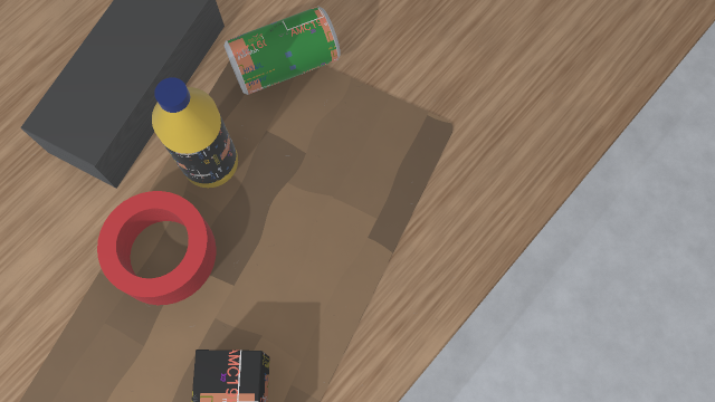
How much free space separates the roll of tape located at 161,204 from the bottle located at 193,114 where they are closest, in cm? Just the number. 2.8
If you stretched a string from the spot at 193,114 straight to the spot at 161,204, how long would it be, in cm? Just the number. 12.8
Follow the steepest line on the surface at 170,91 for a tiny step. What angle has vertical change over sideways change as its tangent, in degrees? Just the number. 0
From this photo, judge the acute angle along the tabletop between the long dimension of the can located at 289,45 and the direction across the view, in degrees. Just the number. 23
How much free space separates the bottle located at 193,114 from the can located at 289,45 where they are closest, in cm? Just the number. 5.2
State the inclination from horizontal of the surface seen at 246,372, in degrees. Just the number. 0
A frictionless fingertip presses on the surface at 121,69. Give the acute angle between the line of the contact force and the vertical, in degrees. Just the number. 0
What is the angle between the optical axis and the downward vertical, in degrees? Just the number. 18
